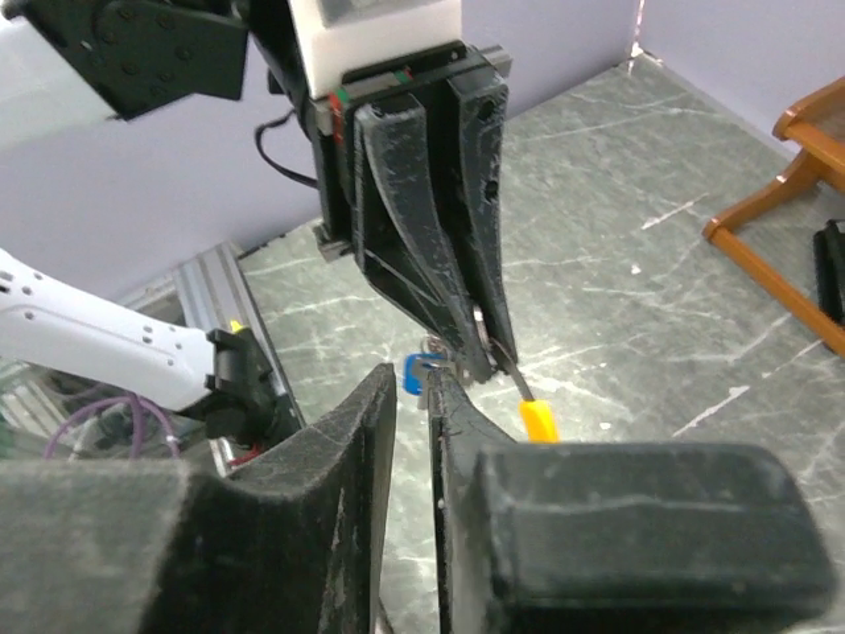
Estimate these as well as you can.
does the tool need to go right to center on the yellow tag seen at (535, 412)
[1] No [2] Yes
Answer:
2
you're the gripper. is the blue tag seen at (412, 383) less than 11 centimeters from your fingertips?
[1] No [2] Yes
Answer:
1
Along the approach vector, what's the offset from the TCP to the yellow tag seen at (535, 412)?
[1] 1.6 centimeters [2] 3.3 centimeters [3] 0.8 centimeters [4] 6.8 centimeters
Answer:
2
